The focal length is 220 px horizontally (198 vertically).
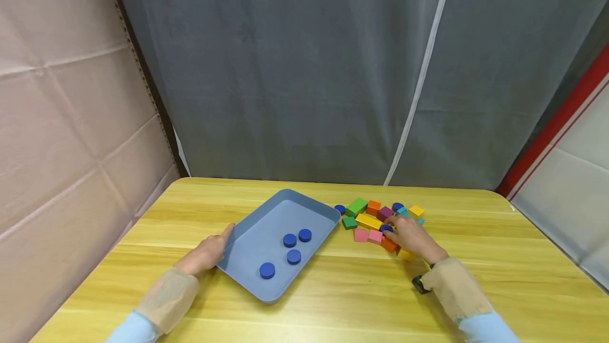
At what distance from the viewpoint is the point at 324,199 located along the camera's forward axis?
0.60 meters

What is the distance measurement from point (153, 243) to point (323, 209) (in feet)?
1.31

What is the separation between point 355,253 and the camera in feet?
1.59

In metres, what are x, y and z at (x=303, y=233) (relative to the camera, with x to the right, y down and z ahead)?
(-0.005, 0.160, 0.507)

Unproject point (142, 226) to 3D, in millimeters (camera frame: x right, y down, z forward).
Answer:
(-396, 150, 540)

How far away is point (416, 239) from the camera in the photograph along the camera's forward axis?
0.40 metres

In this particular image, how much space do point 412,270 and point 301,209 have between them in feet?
0.92

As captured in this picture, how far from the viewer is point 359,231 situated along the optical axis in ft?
1.73

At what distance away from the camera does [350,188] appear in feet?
2.17

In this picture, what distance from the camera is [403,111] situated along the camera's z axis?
0.54 m

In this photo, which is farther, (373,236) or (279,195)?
(279,195)

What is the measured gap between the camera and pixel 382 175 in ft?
2.16

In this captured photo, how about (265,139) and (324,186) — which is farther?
(324,186)

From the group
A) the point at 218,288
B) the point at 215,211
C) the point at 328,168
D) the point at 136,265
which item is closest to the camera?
the point at 218,288

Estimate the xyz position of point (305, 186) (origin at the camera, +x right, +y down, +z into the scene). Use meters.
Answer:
(-0.002, 0.053, 0.667)

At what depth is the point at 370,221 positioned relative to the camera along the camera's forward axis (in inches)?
21.38

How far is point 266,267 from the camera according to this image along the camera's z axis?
43.6cm

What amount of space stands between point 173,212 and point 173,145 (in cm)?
33.0

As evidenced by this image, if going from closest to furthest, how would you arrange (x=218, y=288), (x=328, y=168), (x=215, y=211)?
(x=218, y=288) → (x=215, y=211) → (x=328, y=168)

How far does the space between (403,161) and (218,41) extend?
1.824 feet

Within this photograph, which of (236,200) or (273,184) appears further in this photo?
(273,184)

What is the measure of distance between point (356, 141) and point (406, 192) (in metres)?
0.23

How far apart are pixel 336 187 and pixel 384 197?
0.14 meters
